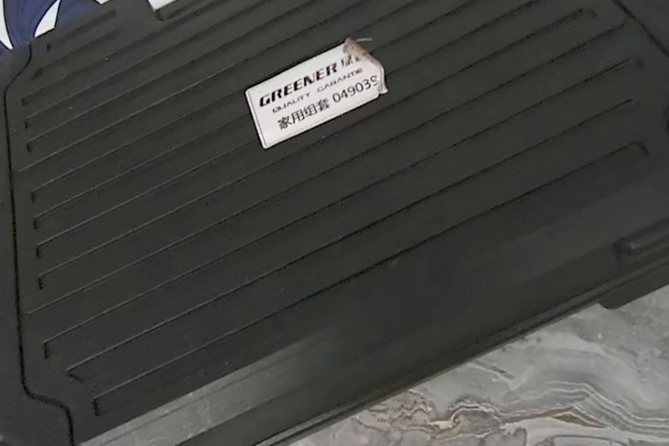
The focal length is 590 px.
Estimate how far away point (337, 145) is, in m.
0.27
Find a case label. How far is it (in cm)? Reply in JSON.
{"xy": [323, 88], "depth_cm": 28.9}
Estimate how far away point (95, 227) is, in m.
0.29
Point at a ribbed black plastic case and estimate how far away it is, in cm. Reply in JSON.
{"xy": [217, 290], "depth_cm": 25.4}
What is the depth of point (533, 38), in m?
0.27
